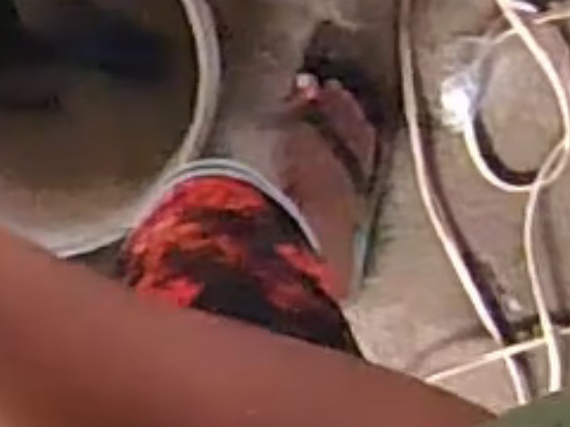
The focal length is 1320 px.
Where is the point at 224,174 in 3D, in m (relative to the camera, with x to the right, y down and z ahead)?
(-0.039, -0.025, 0.857)

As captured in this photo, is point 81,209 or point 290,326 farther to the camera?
point 81,209

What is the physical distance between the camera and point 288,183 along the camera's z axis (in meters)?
1.308

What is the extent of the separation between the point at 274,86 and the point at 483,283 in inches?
11.25

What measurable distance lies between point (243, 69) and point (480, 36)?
238 mm

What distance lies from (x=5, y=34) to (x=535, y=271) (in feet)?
1.845

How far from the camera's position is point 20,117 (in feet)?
4.194

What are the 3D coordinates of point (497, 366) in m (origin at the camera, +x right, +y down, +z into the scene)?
(0.212, 0.153, 1.315)

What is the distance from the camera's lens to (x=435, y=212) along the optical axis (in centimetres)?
131.5

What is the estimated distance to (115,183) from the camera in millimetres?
1281

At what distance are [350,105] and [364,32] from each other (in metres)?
0.088

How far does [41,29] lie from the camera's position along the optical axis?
1.259 meters

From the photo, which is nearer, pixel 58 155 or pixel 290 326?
pixel 290 326

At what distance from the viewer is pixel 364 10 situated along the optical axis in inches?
52.17

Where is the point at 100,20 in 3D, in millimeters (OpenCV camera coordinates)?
(-173, -183, 1258)

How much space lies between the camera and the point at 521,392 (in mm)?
1326

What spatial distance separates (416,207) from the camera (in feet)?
4.303

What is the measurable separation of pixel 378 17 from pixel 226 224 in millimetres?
567

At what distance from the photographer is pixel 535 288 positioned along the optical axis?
1316mm

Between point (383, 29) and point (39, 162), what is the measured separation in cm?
36.1
